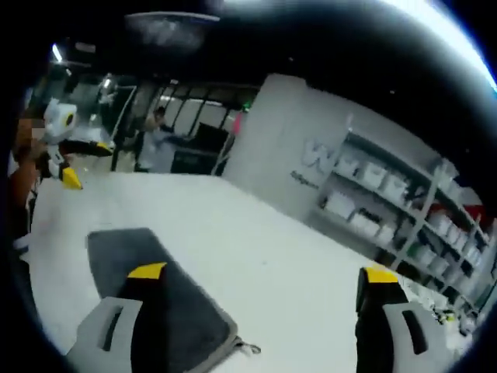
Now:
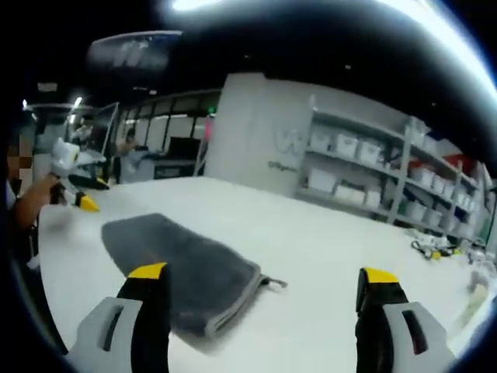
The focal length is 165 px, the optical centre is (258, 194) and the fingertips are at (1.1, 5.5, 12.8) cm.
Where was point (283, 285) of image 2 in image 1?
[257, 350]
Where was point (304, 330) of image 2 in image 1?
out of view
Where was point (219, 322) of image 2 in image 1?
out of view
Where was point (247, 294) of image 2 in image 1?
[217, 357]
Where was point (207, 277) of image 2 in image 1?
[176, 328]
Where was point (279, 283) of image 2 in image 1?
[253, 347]
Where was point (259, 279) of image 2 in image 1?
[234, 342]
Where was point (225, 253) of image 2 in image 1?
[202, 302]
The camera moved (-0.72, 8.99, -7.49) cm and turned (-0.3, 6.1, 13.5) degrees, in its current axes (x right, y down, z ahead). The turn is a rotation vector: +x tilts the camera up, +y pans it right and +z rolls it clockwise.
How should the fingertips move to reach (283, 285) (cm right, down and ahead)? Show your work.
In image 1: (257, 350)
Lens distortion: too large to triangulate
Estimated depth ≈ 25.7 cm
Right of the camera ≈ 4.4 cm
Down from the camera ≈ 16.1 cm
From the fingertips = (right, down, depth) − fingertips = (4.4, 16.1, 25.7) − (1.1, 5.5, 12.8) = (3.3, 10.6, 12.9) cm
Between the fingers? no
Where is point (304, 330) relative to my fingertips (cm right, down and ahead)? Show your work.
In image 1: out of view, so can't triangulate
Estimated depth ≈ 17.0 cm
Right of the camera ≈ 6.5 cm
Down from the camera ≈ 19.7 cm
From the fingertips = (right, down, depth) − fingertips = (6.5, 19.7, 17.0) − (1.1, 5.5, 12.8) = (5.4, 14.2, 4.2) cm
Between the fingers? no
